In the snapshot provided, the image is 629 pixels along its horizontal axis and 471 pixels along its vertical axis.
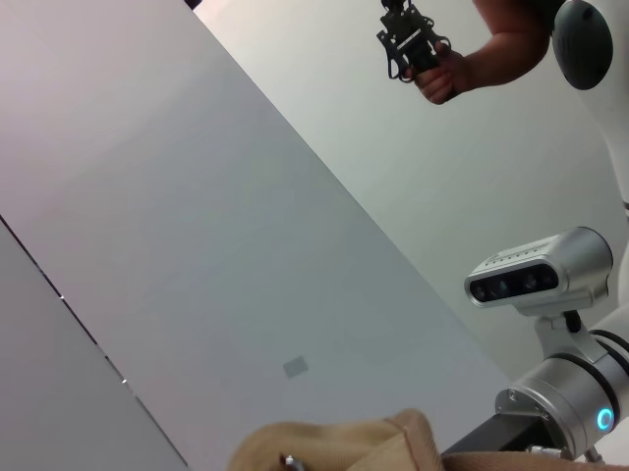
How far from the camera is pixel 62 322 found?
0.80 m

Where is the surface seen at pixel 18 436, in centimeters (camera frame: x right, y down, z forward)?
(-29.6, 20.3, 61.6)

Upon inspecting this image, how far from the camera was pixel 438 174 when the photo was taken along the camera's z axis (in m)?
2.15

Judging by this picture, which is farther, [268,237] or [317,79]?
[317,79]

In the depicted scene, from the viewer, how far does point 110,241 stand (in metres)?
0.82

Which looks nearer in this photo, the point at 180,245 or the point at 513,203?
the point at 180,245

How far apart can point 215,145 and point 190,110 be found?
0.06 meters

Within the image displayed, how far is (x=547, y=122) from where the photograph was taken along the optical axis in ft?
6.79

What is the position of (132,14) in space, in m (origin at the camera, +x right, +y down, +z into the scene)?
(-0.244, -0.312, 0.839)

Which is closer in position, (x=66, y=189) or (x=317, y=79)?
(x=66, y=189)

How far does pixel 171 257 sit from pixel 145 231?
52mm

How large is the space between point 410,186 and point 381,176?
0.12 meters

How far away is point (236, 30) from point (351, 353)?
86.24 inches

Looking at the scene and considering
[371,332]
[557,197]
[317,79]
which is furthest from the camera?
[317,79]

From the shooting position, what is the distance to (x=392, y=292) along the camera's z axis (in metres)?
0.74

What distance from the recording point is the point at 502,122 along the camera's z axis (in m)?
2.11

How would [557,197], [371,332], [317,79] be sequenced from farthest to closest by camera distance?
1. [317,79]
2. [557,197]
3. [371,332]

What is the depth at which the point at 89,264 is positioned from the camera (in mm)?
822

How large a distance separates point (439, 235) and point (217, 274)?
4.788 ft

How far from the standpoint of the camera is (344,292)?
2.472 feet

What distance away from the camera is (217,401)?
2.533 feet

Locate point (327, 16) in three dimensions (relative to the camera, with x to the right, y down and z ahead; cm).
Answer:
(7.9, -90.2, 244.0)

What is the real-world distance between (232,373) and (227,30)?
219.2 centimetres
